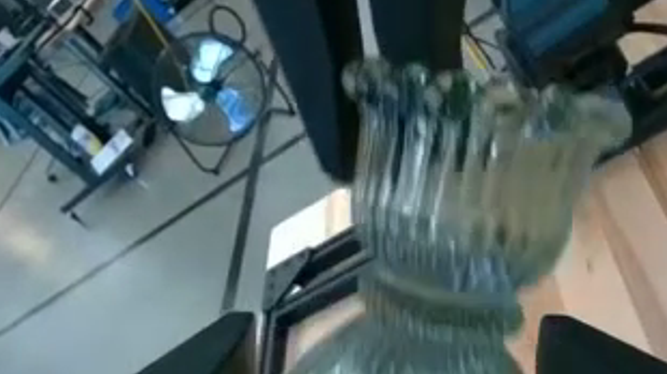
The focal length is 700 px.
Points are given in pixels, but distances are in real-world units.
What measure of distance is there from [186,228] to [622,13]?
293.5 centimetres

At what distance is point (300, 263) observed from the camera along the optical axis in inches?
28.77

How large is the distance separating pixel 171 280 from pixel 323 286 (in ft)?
8.017

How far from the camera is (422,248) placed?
0.096 m

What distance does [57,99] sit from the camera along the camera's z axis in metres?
4.173

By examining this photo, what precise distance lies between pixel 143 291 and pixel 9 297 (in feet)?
5.289

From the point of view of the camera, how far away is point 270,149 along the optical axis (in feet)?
10.604

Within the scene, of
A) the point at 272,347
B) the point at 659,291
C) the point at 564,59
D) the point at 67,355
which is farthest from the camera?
the point at 67,355

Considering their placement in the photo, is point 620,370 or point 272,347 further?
point 272,347

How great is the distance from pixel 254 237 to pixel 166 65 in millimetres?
1178

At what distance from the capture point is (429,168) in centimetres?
9.2

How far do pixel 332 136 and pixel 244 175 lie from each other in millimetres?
3177

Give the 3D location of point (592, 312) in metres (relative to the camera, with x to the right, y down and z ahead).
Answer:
(0.179, 0.087, 0.476)

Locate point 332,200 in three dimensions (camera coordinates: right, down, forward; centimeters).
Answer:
(-0.1, 1.7, 80.4)

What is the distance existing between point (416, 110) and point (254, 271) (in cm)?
253.5

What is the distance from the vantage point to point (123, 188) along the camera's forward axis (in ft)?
13.954

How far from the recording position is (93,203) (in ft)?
14.545

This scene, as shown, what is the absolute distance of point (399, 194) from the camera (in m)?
0.094

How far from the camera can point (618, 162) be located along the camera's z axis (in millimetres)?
557

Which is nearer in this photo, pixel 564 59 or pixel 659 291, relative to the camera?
pixel 659 291

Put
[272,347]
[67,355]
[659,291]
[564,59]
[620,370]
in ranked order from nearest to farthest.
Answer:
[620,370] → [659,291] → [564,59] → [272,347] → [67,355]

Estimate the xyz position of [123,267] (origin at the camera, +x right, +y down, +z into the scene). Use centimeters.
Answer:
(-103.4, 40.1, 342.9)

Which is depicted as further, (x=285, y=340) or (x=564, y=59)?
(x=285, y=340)
